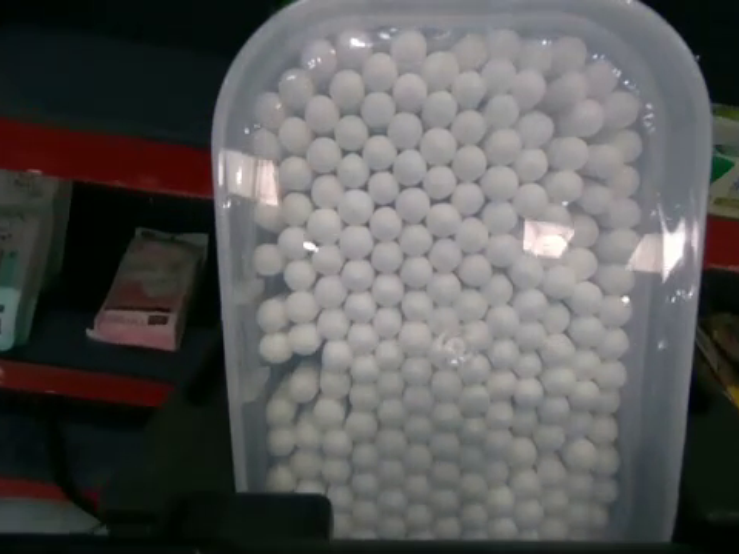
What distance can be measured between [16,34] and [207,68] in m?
0.168

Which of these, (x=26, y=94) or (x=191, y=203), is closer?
(x=26, y=94)

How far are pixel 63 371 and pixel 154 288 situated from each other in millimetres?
159

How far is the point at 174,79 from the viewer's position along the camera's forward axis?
43.1 centimetres

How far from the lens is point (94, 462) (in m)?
0.962

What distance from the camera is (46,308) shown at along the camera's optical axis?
2.503 ft

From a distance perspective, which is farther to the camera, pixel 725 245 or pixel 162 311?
pixel 162 311

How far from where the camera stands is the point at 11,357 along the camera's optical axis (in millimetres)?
700

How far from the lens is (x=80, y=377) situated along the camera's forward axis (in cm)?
69.9

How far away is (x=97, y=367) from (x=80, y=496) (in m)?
0.386

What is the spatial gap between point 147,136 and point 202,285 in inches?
17.81

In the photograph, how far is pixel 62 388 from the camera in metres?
0.704

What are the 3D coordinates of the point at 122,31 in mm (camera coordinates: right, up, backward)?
(-230, 229, -478)

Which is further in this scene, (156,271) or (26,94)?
(156,271)

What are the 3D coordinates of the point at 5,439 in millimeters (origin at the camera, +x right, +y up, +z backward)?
(-686, -307, -974)

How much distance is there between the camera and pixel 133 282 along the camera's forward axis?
0.763 m

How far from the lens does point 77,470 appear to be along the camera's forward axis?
3.125 feet

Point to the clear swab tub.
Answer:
(459,277)
